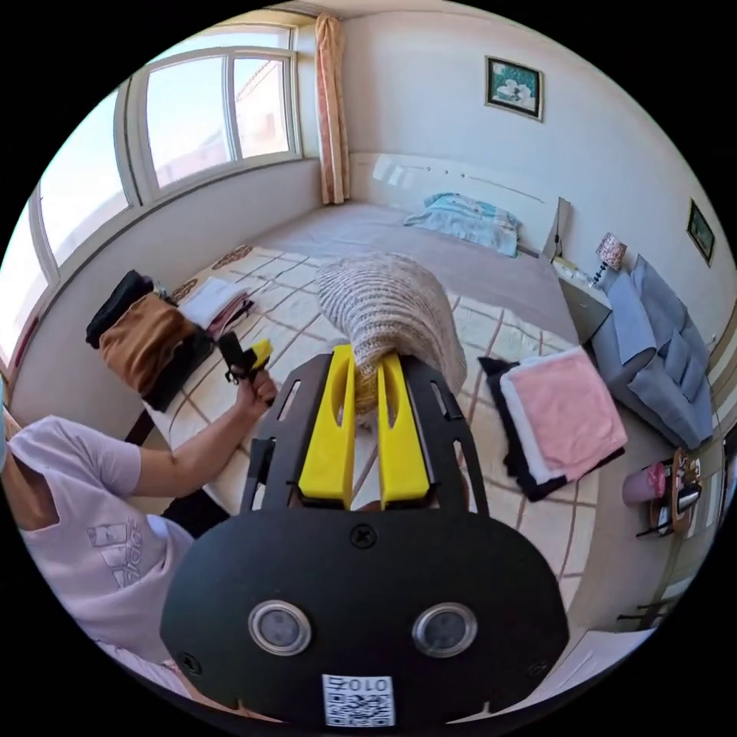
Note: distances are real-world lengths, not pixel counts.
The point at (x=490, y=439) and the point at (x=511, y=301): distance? Close to 25.2in.
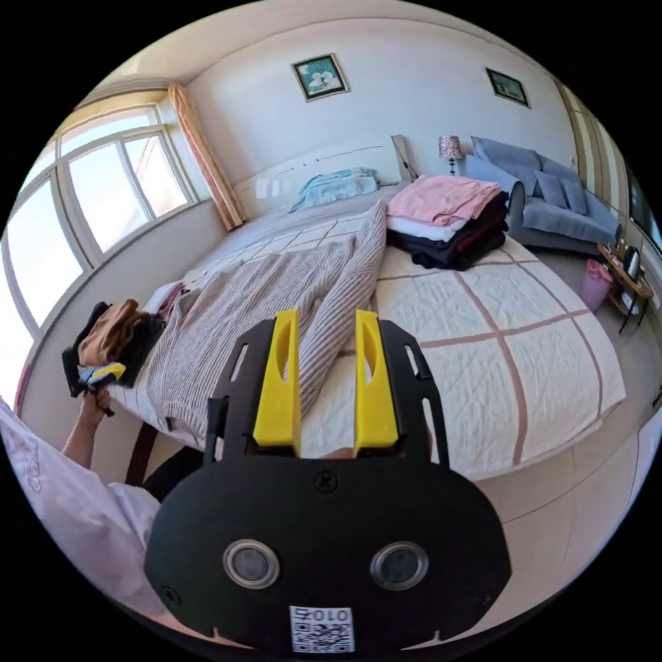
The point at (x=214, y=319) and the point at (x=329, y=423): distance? Close to 16.4in.
